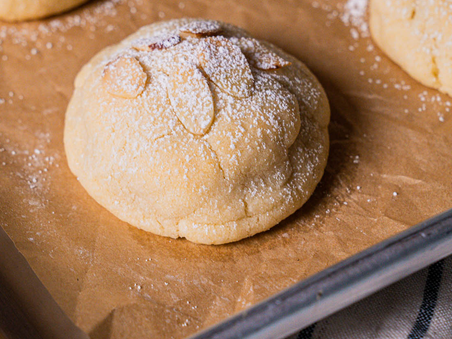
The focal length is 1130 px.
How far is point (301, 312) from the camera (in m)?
0.212
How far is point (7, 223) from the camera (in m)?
0.248
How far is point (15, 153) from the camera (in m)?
0.261
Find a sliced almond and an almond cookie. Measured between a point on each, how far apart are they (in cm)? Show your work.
Sliced almond: pixel (190, 97), depth ≈ 23.9 cm
Almond cookie: pixel (197, 132), depth ≈ 23.7 cm
Difference in the image plane ≈ 0.8 cm
Depth difference = 23.9 - 23.7 = 0.2 cm
Total distance = sqrt(difference in the image plane^2 + depth difference^2) = sqrt(0.8^2 + 0.2^2) = 0.8 cm
